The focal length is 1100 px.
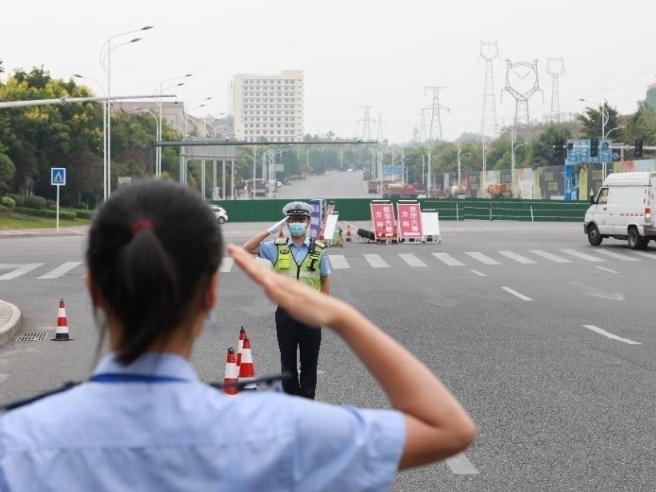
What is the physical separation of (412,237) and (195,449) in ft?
134

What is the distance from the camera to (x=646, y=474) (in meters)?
7.15

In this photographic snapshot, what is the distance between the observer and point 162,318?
1907mm

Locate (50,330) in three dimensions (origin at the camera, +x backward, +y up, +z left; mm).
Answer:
(-16231, -1252, 4104)

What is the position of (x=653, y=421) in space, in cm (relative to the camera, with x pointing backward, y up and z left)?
(-897, -141, -262)

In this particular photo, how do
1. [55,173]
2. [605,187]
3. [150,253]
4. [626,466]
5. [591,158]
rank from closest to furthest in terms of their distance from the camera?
[150,253] < [626,466] < [605,187] < [55,173] < [591,158]

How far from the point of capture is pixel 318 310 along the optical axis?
2.01 meters

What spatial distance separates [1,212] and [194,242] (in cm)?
6841

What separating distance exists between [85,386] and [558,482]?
5514 millimetres

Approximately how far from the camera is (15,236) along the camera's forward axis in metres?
50.2

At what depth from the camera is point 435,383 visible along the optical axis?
2.08m

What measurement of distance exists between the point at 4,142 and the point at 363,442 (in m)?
79.1

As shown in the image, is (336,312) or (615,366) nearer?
(336,312)

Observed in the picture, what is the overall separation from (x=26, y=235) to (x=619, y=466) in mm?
46629

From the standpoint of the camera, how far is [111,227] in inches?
76.4

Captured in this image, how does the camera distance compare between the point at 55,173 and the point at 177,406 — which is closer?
the point at 177,406

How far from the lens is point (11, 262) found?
31.7m

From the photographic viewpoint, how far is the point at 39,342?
48.9 feet

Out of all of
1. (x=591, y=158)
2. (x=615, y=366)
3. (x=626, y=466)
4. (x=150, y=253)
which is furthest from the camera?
(x=591, y=158)

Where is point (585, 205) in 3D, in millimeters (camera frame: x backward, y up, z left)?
(-74434, 2735, -17237)

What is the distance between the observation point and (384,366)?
2.05m

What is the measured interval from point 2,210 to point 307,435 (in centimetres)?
6950
